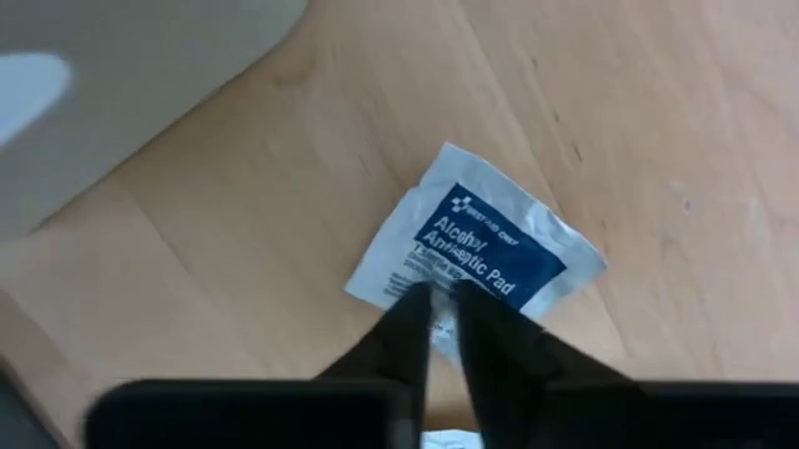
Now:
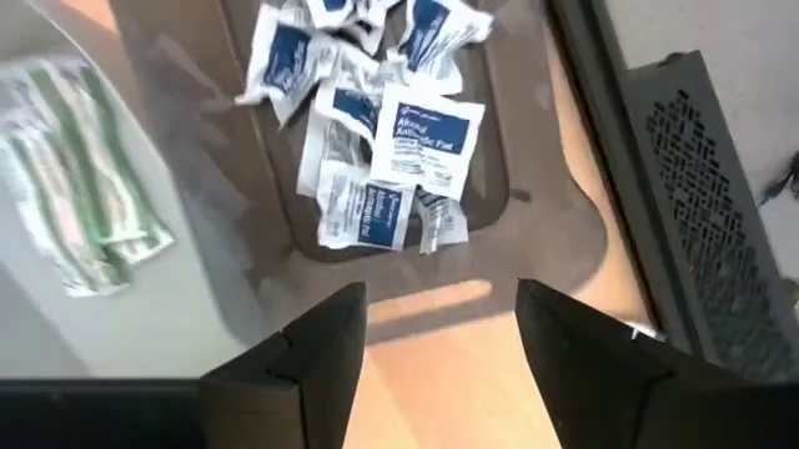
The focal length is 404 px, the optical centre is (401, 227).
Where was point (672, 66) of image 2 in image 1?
out of view
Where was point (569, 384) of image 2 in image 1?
on the gripper
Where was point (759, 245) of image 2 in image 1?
out of view
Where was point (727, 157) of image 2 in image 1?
out of view
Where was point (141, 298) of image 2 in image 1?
out of view
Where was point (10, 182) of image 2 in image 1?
out of view
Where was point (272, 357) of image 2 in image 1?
on the gripper
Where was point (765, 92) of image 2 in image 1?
out of view
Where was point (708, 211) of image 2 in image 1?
out of view
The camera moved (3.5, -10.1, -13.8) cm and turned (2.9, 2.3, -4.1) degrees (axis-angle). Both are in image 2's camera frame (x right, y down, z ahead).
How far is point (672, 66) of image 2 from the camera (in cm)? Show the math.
Match in image 1: out of view, so can't triangulate
Depth by eye ~ 48.7 cm
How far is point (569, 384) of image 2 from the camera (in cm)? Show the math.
Match in image 1: it moves with the camera, so can't triangulate
Depth by eye ~ 7.8 cm
